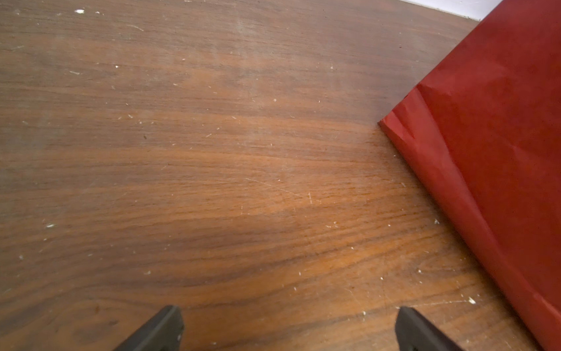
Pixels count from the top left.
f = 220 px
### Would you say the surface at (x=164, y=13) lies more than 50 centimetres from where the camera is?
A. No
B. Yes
A.

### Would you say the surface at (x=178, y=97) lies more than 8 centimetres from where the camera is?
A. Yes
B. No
A.

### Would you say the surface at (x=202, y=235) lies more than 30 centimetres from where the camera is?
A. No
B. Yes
A.

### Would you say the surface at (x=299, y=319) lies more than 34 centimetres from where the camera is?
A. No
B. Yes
A.

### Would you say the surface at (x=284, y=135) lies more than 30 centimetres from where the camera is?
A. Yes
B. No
B.

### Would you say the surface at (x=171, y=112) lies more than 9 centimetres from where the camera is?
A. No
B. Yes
B.

